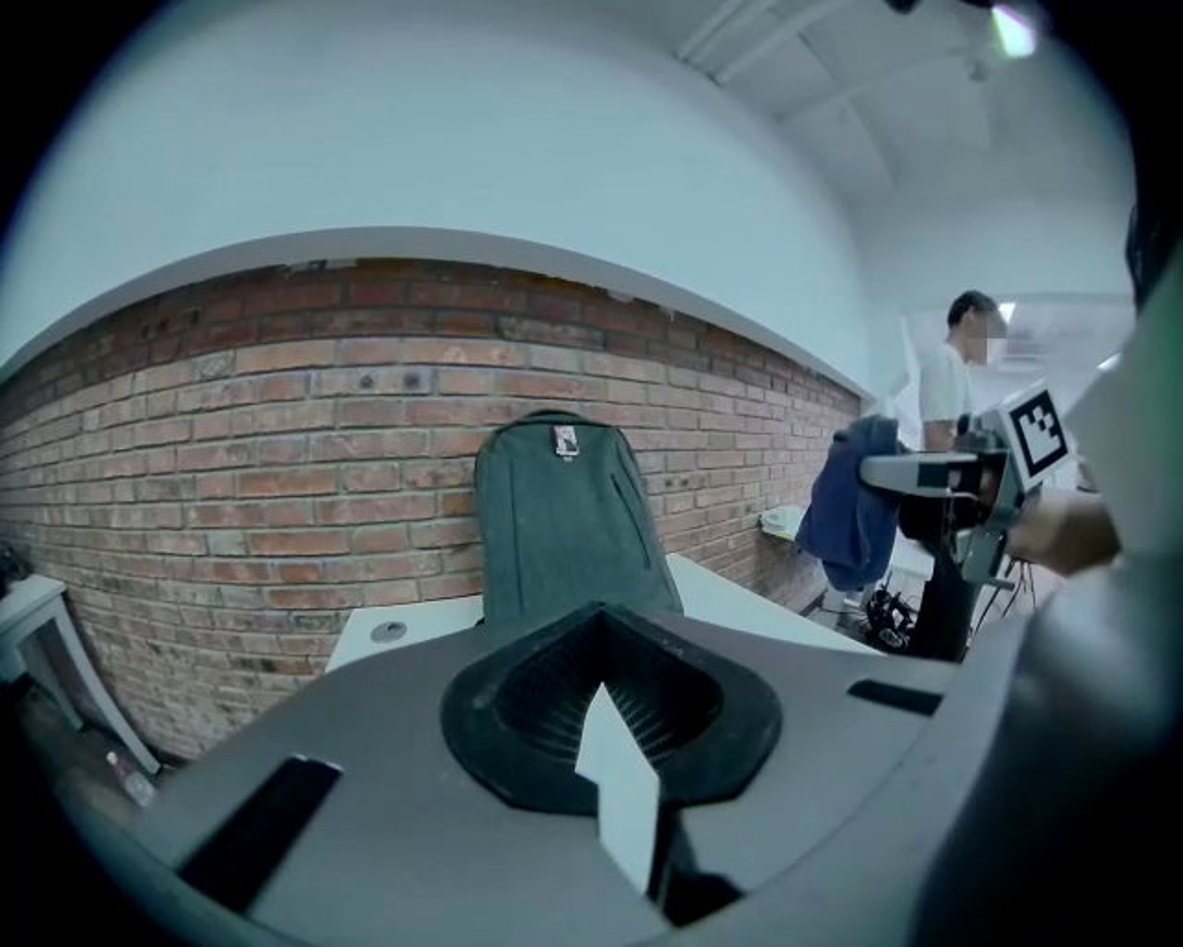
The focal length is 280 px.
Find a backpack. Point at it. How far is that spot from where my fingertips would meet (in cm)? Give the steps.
Where the fingertips would meet: at (616, 598), depth: about 11.0 cm
Backpack: at (568, 533), depth: about 37.7 cm
Ahead = object depth - fingertip depth = 37.7 - 11.0 = 26.7 cm
Right of the fingertips: about -4.8 cm
Down from the fingertips: about 3.4 cm
Distance = sqrt(ahead^2 + right^2 + down^2) = sqrt(26.7^2 + (-4.8)^2 + 3.4^2) = 27.3 cm
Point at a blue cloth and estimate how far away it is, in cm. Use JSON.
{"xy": [847, 528], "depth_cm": 19.1}
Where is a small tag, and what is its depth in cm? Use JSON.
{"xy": [564, 435], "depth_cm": 50.8}
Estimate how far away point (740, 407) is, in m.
0.847
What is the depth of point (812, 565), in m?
1.310
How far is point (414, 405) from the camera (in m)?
0.450
